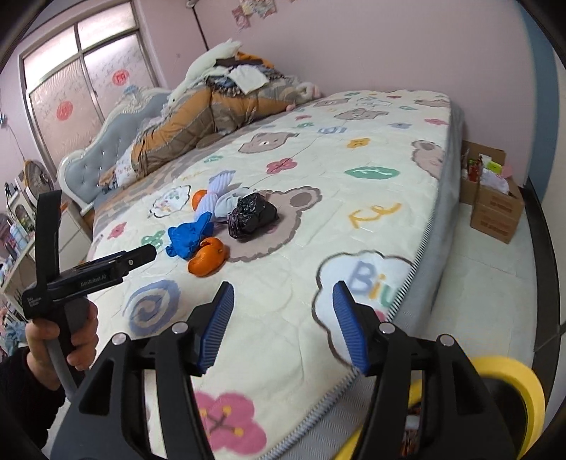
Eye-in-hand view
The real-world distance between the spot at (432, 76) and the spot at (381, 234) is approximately 141.0cm.
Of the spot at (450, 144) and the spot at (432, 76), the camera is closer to the spot at (450, 144).
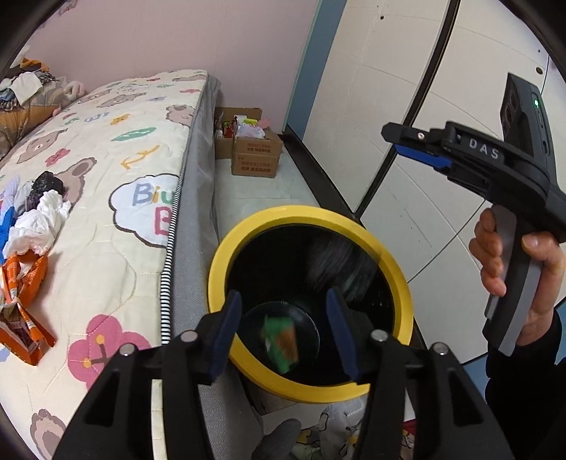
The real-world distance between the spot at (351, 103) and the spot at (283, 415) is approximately 119.3cm.
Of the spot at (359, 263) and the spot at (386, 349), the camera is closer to the spot at (386, 349).
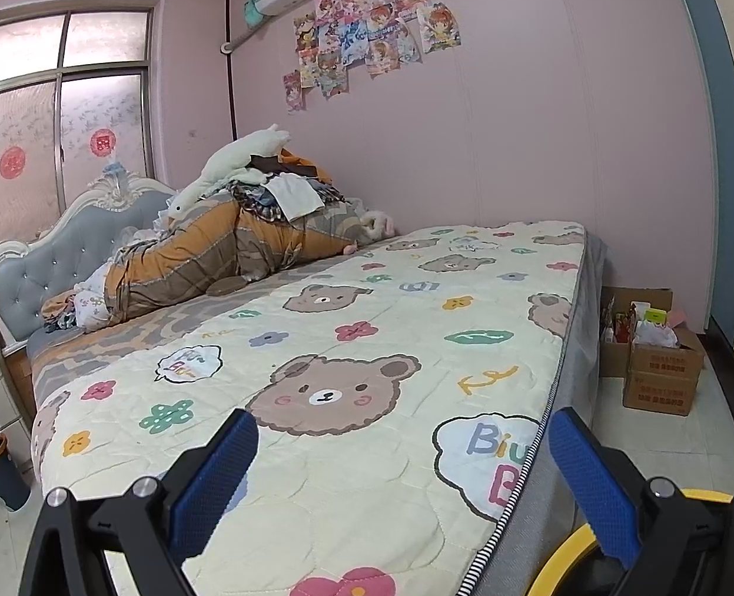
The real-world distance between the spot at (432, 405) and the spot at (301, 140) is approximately 217.8cm.
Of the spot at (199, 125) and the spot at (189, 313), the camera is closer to the spot at (189, 313).
